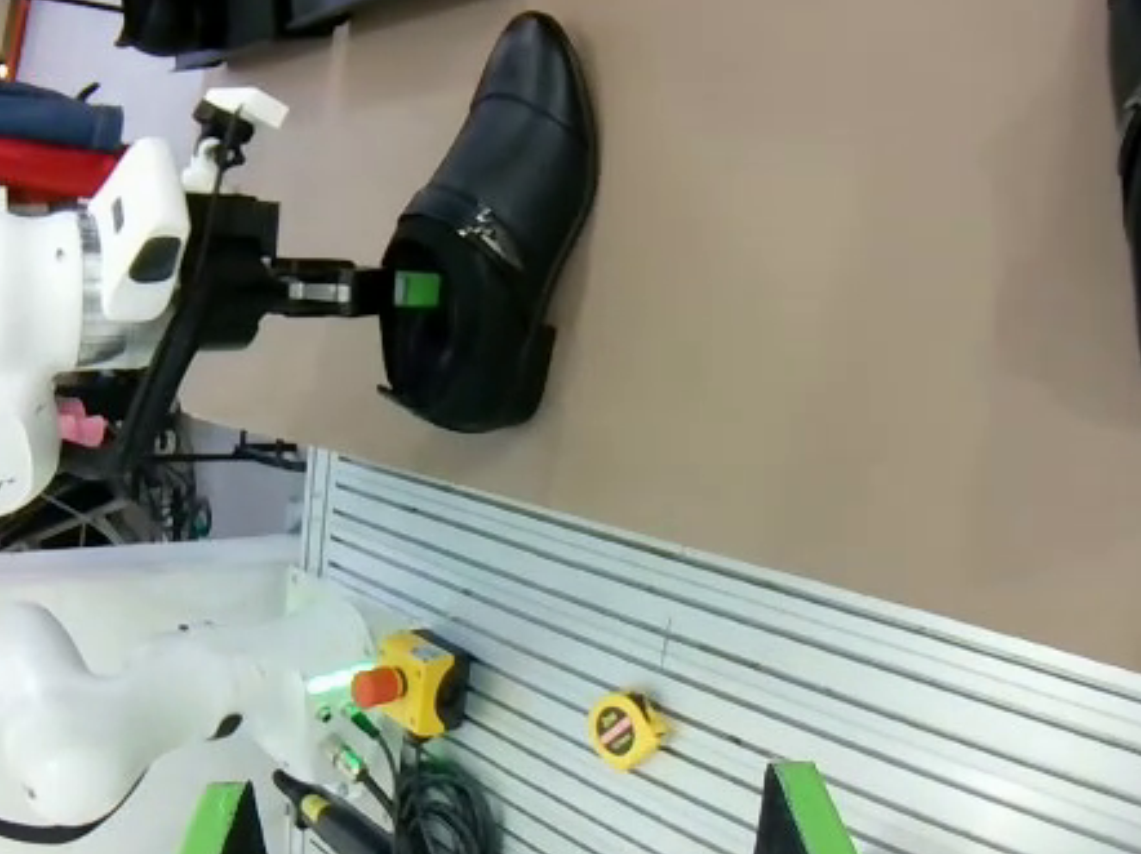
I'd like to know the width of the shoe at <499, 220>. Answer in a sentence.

The real-world width of the shoe at <499, 220> is close to 0.102 metres.

